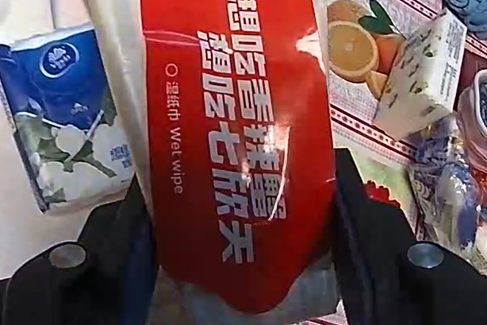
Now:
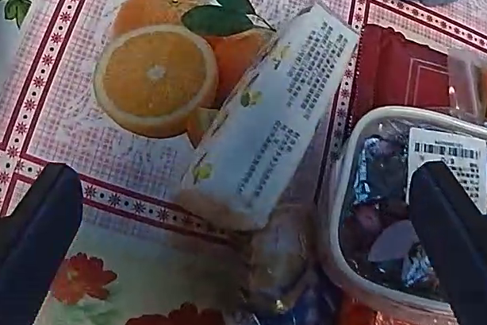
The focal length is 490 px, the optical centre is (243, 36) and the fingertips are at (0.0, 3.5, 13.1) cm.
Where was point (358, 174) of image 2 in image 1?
[483, 96]
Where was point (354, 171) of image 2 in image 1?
[480, 94]
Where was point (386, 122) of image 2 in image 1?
[484, 75]
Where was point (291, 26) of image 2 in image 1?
[438, 21]
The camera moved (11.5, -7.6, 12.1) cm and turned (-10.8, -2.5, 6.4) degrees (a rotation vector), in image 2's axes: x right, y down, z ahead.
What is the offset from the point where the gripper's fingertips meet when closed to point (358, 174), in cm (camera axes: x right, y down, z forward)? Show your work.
Same point in image 1: (483, 96)
Lens distortion: large, but it has little effect on this depth
Without the rotation = (483, 96) rotated by (10.8, 2.5, -6.4) degrees = (510, -25)
Disparity in y = -25 − 174 = -199 px
Pixels from centre = -25 − 36 = -61 px
Depth = (focal length × move down − pixels from centre × move ahead) ÷ disparity = (490 × (-7.6) − (-61) × 12.1) ÷ (-199) = (-3724 − (-738.1)) ÷ (-199) = -2985.9 ÷ (-199) = 15.0 cm
Right of the camera ≈ 3.7 cm
Down from the camera ≈ 4.4 cm
Offset = (right, down, depth) − fingertips = (3.7, 4.4, 15.0) − (0.0, 3.5, 13.1) = (3.7, 0.9, 1.9) cm
If I closed now, would that point be between the fingertips? no
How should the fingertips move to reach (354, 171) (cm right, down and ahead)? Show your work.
Same point in image 1: (480, 94)
Lens distortion: large, but it has little effect on this depth
Without the rotation = (480, 94) rotated by (10.8, 2.5, -6.4) degrees = (507, -27)
Disparity in y = -27 − 171 = -198 px
Pixels from centre = -27 − 36 = -63 px
Depth = (focal length × move down − pixels from centre × move ahead) ÷ disparity = (490 × (-7.6) − (-63) × 12.1) ÷ (-198) = (-3724 − (-762.3)) ÷ (-198) = -2961.7 ÷ (-198) = 15.0 cm
Right of the camera ≈ 3.5 cm
Down from the camera ≈ 4.3 cm
Offset = (right, down, depth) − fingertips = (3.5, 4.3, 15.0) − (0.0, 3.5, 13.1) = (3.5, 0.8, 1.9) cm
If I closed now, would that point be between the fingertips? no
